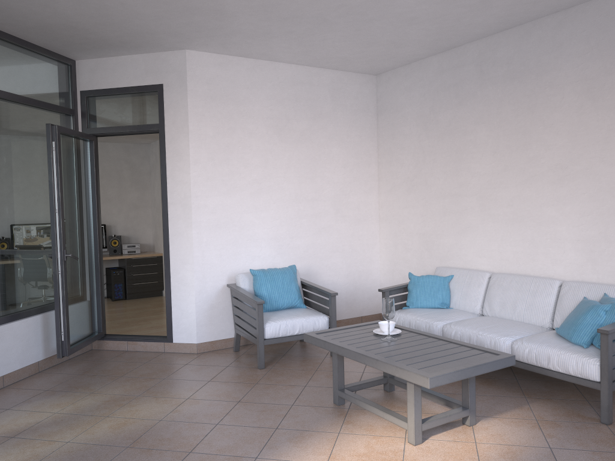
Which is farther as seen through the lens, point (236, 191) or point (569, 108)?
point (236, 191)

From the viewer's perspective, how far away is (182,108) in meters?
5.05

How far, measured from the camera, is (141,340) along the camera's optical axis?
527cm

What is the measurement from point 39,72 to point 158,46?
3.57ft

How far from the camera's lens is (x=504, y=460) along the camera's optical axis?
286 cm

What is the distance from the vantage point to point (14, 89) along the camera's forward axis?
178 inches

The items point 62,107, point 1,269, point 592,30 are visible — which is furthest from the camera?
point 62,107

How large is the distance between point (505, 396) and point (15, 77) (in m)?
4.69

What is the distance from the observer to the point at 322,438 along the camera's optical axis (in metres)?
3.19

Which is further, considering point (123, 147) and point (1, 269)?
point (123, 147)

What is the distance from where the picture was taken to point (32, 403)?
392cm

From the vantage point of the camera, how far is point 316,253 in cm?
585

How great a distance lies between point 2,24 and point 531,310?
480 cm

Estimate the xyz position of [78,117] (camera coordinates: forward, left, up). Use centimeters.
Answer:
(531, 228, 113)

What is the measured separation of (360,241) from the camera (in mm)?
6157

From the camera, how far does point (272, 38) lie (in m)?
4.75

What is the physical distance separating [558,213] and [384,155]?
2276 mm

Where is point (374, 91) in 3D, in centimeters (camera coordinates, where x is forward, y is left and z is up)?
(621, -78, 162)

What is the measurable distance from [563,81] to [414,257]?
2.33 m

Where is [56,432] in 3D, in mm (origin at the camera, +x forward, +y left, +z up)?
(3385, 1597, -1284)

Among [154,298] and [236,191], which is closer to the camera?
[236,191]

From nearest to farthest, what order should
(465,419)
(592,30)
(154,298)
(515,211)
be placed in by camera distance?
1. (465,419)
2. (592,30)
3. (515,211)
4. (154,298)

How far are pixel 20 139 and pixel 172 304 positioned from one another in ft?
6.53
